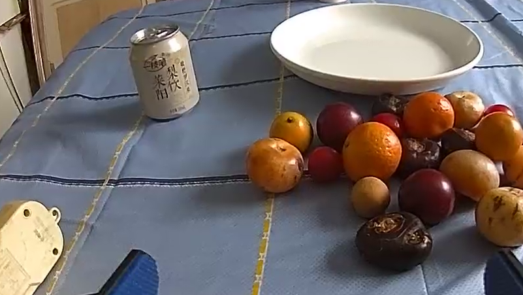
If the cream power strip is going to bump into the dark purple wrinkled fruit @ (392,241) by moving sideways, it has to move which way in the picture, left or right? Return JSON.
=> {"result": "right"}
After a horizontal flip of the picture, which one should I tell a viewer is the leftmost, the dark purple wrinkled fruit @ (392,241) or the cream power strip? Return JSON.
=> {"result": "the dark purple wrinkled fruit"}
